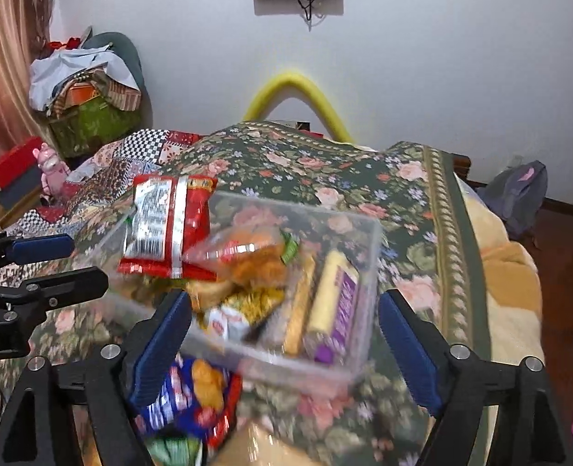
Depth estimate for the blue bag at pixel (190, 396), please. Report lengths in centimeters. Approximately 16.7 centimetres
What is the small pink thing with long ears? A stuffed toy, like a bunny
So how far is the yellow-and-purple bar at pixel (337, 303) from the red packet at pixel (166, 230)? Report lengths in centimeters. Approximately 16.4 centimetres
Estimate the distance between the camera and the yellow-and-purple bar at pixel (337, 303). Report lengths in centimeters. Approximately 23.5 centimetres
How far from the blue bag at pixel (190, 396) is the spot at pixel (182, 123)? Report lengths in centimeters. Approximately 165.8 centimetres
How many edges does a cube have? Twelve
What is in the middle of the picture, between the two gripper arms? It is a clear plastic bin with snack packages in it.
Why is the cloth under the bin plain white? It isn't; it has a dark floral pattern.
